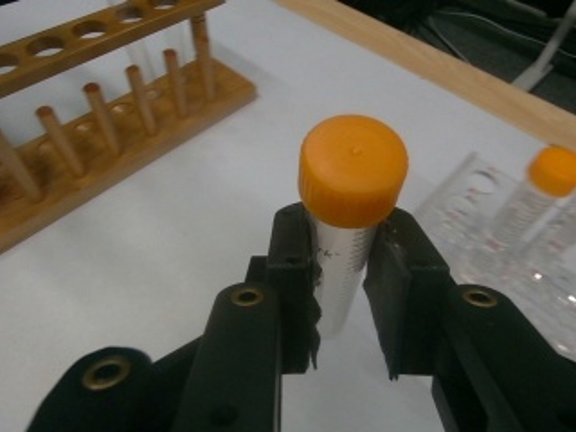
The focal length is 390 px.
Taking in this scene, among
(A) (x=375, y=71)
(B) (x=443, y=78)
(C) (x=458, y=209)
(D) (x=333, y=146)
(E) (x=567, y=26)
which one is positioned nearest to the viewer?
(D) (x=333, y=146)

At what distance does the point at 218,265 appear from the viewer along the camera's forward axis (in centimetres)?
26.1

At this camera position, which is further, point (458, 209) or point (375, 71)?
point (375, 71)

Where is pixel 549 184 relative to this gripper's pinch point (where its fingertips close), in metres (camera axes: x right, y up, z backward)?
(0.097, 0.020, -0.047)

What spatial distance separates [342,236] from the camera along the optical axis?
0.080 m

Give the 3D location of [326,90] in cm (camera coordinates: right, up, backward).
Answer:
(3.8, 12.1, -37.6)

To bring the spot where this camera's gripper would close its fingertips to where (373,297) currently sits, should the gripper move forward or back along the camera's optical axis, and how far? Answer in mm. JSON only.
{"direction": "back", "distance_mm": 20}

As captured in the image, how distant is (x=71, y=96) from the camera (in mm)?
355

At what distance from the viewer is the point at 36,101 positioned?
0.349 metres

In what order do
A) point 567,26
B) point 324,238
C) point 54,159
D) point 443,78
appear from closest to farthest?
point 324,238 → point 54,159 → point 443,78 → point 567,26

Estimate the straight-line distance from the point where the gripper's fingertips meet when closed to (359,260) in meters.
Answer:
0.023

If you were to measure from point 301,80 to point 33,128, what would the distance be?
239mm

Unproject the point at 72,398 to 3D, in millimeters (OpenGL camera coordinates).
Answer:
(-29, -25, -54)

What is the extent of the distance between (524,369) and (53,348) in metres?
0.245

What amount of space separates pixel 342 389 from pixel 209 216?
0.146 meters

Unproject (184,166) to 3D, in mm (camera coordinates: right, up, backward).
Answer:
(-81, 39, -311)

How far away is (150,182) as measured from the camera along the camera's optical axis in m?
0.300

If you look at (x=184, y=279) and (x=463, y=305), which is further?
(x=184, y=279)

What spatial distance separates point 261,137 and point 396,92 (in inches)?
5.79

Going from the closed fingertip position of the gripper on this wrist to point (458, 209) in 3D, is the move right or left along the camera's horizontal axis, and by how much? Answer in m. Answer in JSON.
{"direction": "right", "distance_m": 0.079}

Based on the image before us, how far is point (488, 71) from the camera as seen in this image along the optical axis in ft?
4.874

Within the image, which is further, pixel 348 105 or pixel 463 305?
pixel 348 105

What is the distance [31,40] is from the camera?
253mm

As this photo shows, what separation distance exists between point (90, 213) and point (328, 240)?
0.248 meters

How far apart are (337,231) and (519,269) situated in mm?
152

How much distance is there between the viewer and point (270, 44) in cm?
42.0

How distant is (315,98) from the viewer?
14.53 inches
